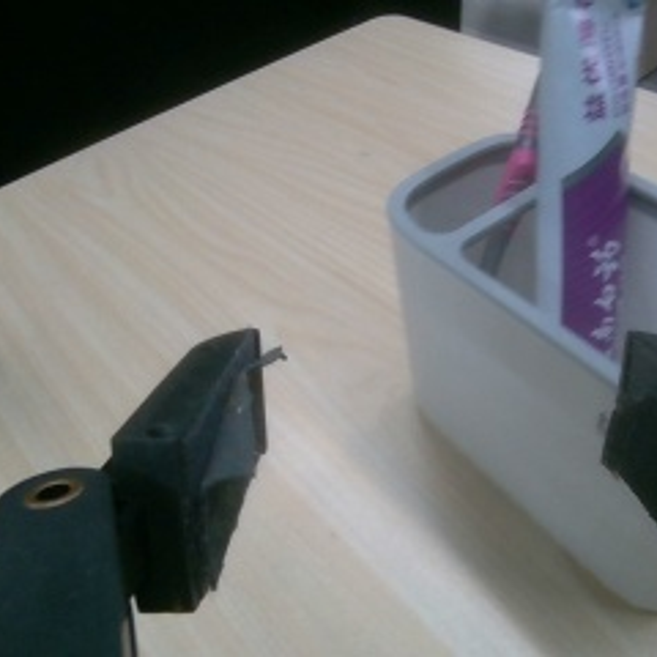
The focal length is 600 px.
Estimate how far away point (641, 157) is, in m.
0.408
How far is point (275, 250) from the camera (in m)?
0.371
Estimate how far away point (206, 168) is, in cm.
44.0
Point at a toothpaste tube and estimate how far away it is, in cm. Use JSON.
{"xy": [589, 45], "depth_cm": 16.9}
